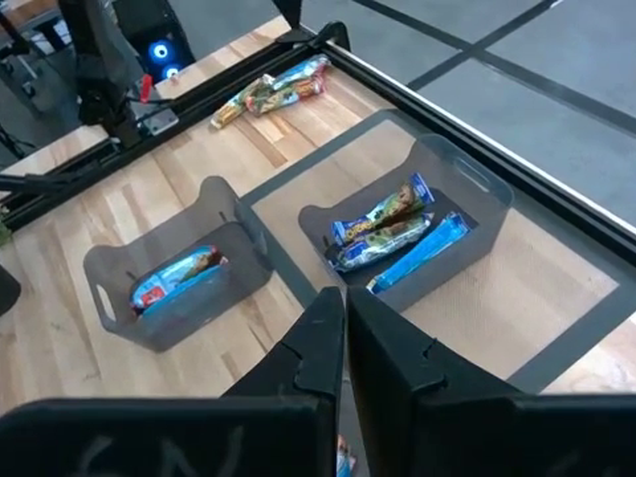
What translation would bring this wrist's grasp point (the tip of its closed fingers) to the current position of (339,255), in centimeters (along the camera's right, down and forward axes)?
(1.6, 0.1, 39.4)

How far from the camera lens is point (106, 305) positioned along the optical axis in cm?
48.1

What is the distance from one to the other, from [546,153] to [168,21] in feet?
5.451

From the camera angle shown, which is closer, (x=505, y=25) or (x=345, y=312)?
(x=345, y=312)

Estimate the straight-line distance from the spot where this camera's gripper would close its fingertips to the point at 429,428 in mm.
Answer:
53

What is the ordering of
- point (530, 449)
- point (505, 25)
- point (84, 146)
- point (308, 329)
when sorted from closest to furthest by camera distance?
point (530, 449) < point (308, 329) < point (84, 146) < point (505, 25)

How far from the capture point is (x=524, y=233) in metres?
0.493

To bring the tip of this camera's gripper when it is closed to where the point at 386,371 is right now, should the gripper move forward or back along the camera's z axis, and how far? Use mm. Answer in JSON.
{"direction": "back", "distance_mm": 36}

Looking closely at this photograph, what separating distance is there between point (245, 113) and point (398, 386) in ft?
2.365

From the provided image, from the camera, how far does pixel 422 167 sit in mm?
526

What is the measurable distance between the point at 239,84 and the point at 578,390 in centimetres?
67.8

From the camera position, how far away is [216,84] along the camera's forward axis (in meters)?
0.779

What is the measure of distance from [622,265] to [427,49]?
197.0 centimetres

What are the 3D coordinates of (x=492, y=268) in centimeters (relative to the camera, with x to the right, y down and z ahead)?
(19.1, 3.3, 47.7)

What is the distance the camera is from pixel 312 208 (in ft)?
1.585

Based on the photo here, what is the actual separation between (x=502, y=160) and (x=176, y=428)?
57.5 cm

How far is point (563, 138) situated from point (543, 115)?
14.2 cm

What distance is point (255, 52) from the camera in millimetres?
804

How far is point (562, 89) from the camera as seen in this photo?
1796 millimetres

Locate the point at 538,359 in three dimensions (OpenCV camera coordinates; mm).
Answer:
(209, 115, 413)

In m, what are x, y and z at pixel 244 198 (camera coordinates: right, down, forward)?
(-0.106, -0.058, 0.618)

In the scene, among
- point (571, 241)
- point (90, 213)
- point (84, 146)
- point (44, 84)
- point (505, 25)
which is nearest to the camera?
point (571, 241)

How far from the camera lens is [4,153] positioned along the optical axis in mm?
1557

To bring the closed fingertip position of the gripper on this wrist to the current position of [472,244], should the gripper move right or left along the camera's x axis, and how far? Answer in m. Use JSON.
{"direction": "right", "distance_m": 0.152}

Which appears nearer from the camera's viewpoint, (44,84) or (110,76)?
(110,76)

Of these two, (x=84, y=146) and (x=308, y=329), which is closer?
(x=308, y=329)

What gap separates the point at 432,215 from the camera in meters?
0.499
